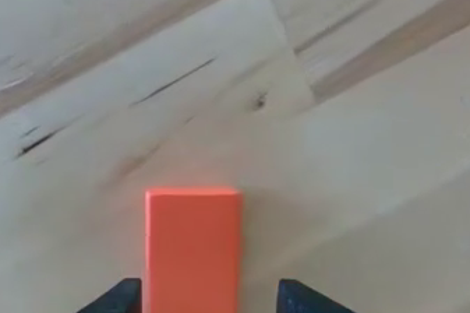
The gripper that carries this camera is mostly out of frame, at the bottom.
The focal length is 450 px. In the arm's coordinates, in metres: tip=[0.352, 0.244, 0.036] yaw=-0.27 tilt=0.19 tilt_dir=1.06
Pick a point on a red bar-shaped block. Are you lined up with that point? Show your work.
Red bar-shaped block: pixel (193, 214)
Where the gripper would land: (204, 268)
Error right in the image ≈ -0.004 m
Error up in the image ≈ 0.017 m
Image right, in the arm's axes = (cos(yaw), sin(yaw)) = (cos(-0.27), sin(-0.27)) = (0.964, -0.267)
Image up, in the arm's axes = (-sin(yaw), cos(yaw)) = (0.267, 0.964)
Move = error right × image right + error up × image up = -0.004 × (0.964, -0.267) + 0.017 × (0.267, 0.964) = (0.001, 0.017) m
Target = tip + move = (0.352, 0.244) + (0.001, 0.017) = (0.353, 0.261) m
Distance to move = √(0.001² + 0.017²) = 0.017 m
Lined up (within 0.02 m)? 0.017 < 0.02, so yes
